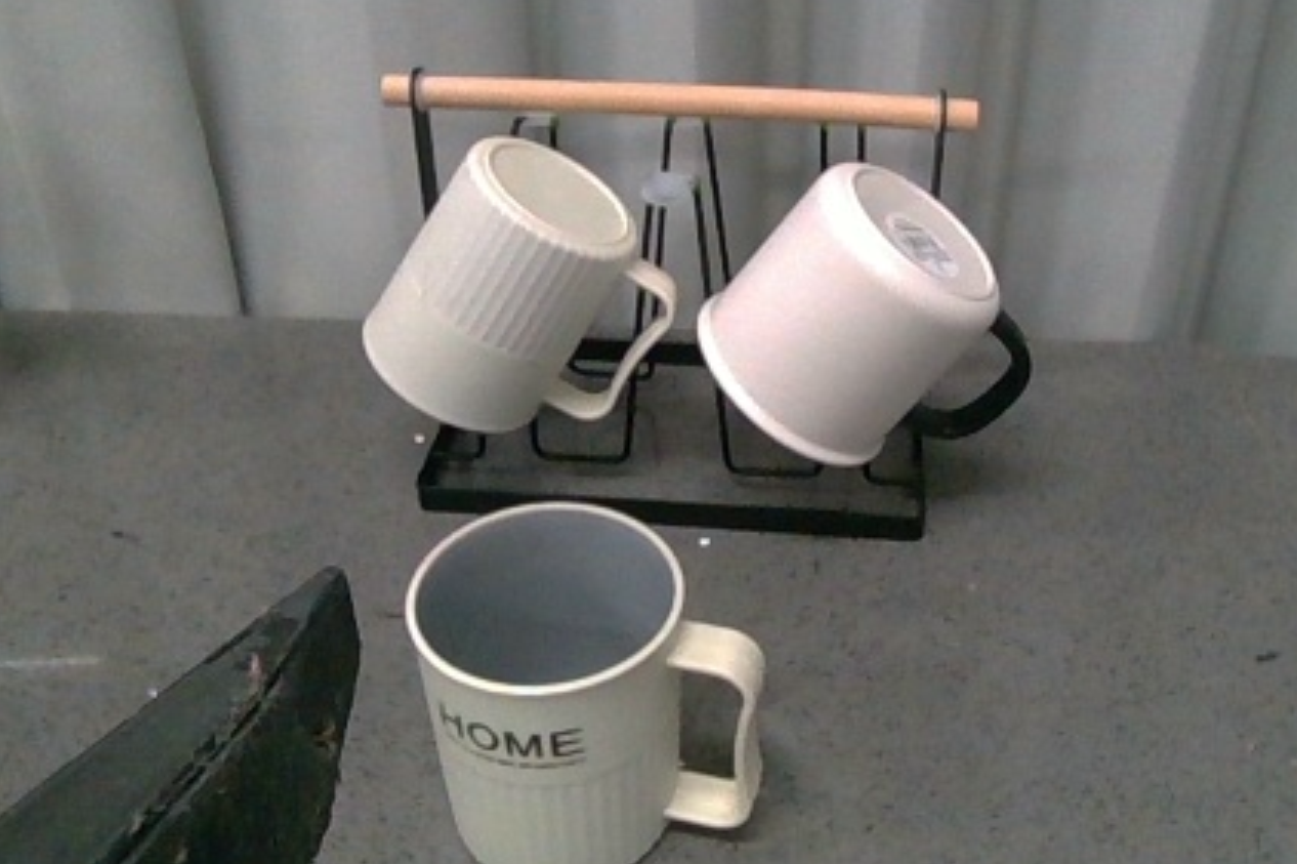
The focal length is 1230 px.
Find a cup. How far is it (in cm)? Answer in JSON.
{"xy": [557, 742], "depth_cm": 34.7}
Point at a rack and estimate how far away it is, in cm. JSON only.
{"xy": [677, 465], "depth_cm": 57.9}
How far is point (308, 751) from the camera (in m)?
0.088
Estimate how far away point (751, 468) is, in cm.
56.9
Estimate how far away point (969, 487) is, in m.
0.574
